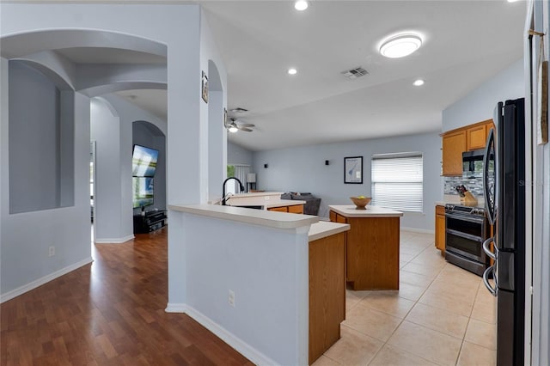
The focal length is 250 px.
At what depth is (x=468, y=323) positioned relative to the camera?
2.13 metres

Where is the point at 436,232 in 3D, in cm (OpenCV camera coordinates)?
(272, 83, 423)

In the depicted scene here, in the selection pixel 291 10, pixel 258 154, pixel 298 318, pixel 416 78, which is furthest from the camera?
pixel 258 154

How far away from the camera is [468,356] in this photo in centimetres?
173

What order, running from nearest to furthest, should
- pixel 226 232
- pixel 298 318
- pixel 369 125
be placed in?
pixel 298 318 < pixel 226 232 < pixel 369 125

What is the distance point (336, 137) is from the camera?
7207 mm

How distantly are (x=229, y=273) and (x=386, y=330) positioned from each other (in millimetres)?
1358

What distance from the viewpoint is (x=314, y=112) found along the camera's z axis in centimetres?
572

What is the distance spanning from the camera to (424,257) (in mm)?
4062

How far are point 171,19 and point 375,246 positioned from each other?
3.02 metres

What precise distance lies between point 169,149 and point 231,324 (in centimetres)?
155

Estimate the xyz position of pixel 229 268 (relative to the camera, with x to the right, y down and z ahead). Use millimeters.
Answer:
(-329, 623, 1838)

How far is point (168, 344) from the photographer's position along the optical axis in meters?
1.85

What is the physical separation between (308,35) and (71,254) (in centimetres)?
411

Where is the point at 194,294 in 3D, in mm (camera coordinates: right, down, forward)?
(-698, 967, 2191)

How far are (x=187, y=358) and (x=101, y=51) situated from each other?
354 centimetres

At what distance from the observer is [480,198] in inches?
157

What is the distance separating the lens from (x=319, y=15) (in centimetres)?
239

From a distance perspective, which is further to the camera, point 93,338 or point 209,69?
point 209,69

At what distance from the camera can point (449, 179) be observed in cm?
472

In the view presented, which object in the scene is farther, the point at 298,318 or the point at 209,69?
the point at 209,69

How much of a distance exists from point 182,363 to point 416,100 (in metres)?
5.02
